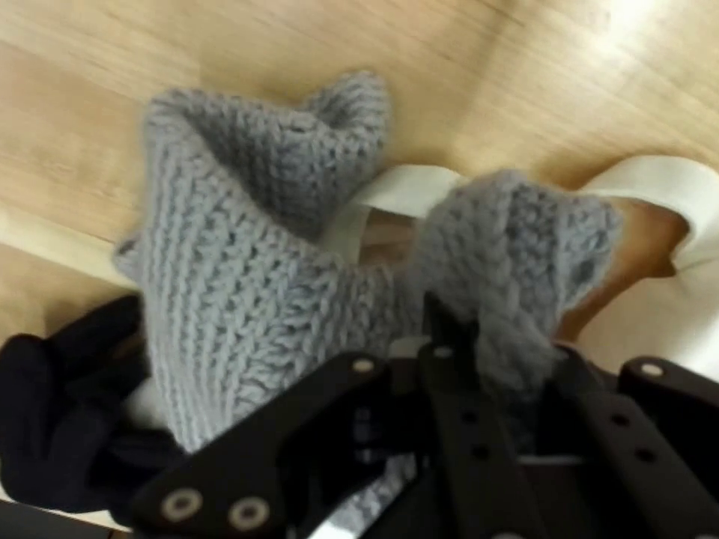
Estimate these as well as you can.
Checking: how far is the surface at [513, 421] from my camera right now in inches? Number only. -> 4.7
Estimate how far from the lens the cream strap near [410, 190] is. [inches] Number only. -> 8.3
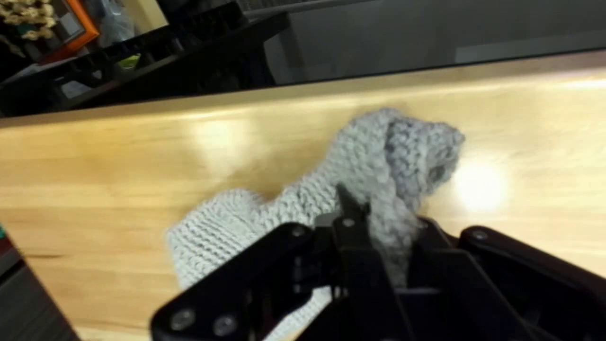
Checking: how far is the surface at [441, 50] from my camera right now in inches? Number only. -> 42.8
Estimate how far from the lens the surface at [19, 176] is. [inches] Number only. -> 12.7
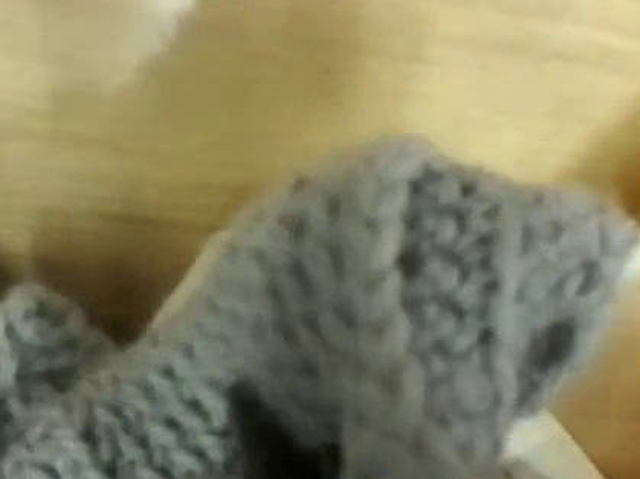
Checking: how far is the surface at [549, 127] from my camera right now in inches? Number only. -> 7.5
Estimate how far from the lens the surface at [174, 395] is. [inches] Number only. -> 6.2
